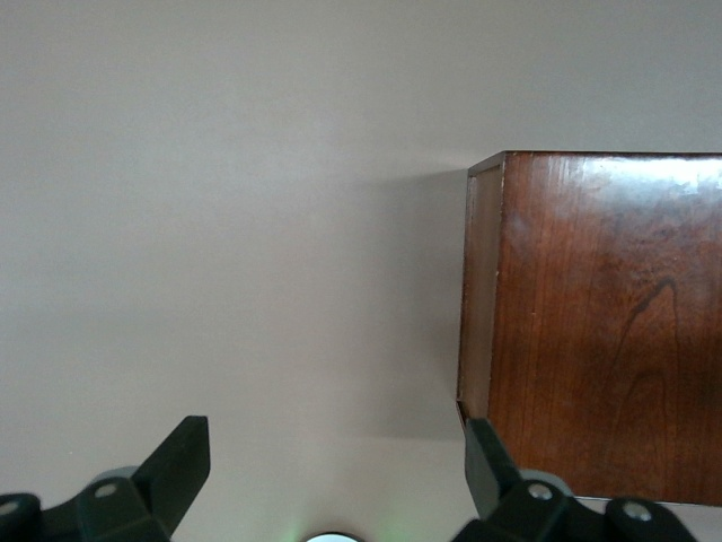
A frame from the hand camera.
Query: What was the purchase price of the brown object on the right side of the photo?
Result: The purchase price cannot be determined from the photo.
Query: From the viewpoint of this shot, is the box @ 598,328 under 100 cm away?
Result: yes
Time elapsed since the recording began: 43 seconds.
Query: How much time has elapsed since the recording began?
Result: 43 seconds.
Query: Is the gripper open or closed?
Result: The gripper is open.
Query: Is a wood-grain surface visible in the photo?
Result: Yes, a wood-grain surface is visible.
Query: delta depth point 200,392 vs point 624,129? (in centimetres) A rough figure will do.
Result: 11
